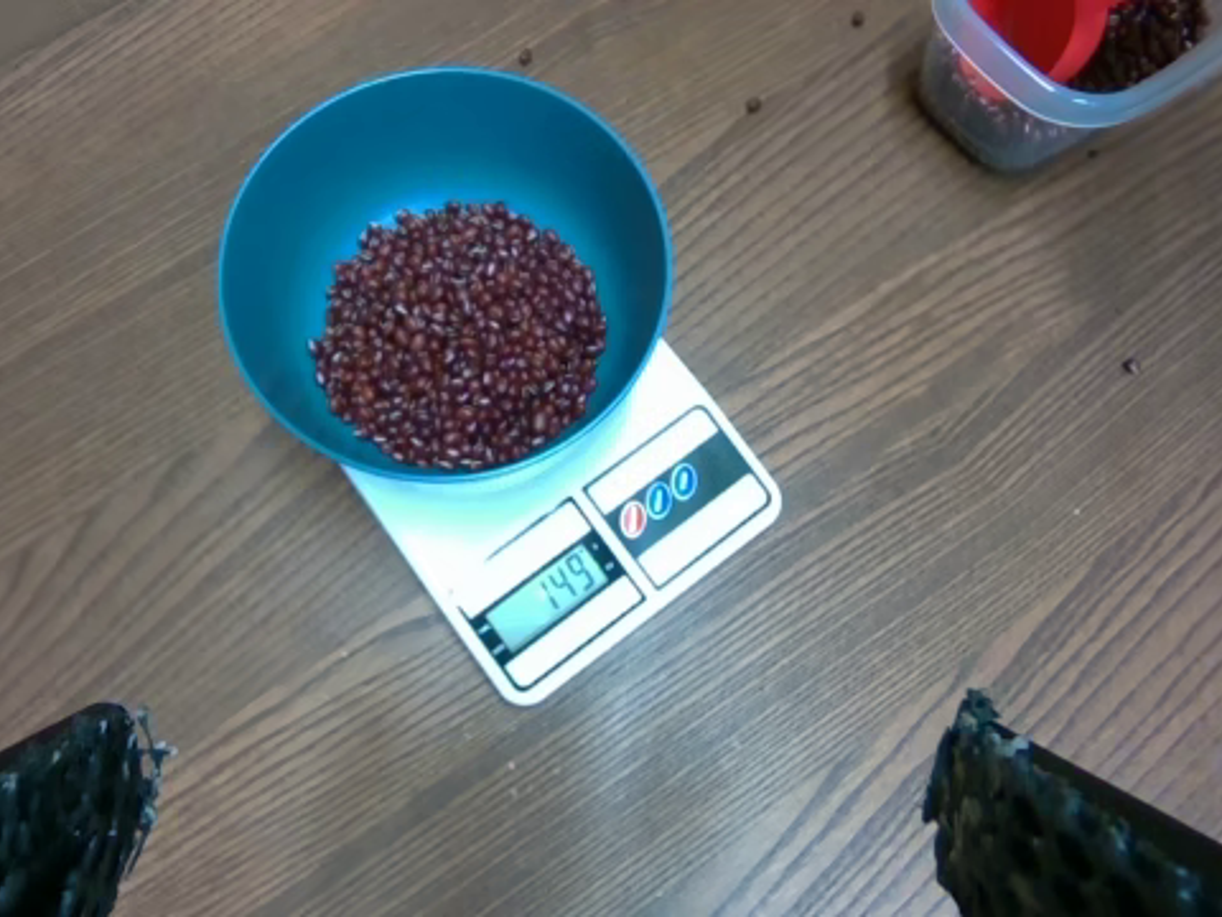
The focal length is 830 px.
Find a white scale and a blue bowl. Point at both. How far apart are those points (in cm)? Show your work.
White scale: at (558, 548), depth ≈ 35.9 cm
Blue bowl: at (428, 138), depth ≈ 34.8 cm
Gap in the image plane ≈ 18.2 cm
Depth gap = 35.9 - 34.8 = 1.1 cm
Straight-line distance = √(gap in the image plane² + depth gap²) = √(18.2² + 1.1²) = 18.2 cm
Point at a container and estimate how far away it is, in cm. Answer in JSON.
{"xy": [1017, 118], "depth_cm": 38.1}
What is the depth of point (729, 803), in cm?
35.1
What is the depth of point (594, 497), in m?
0.363
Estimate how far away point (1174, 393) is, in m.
0.401
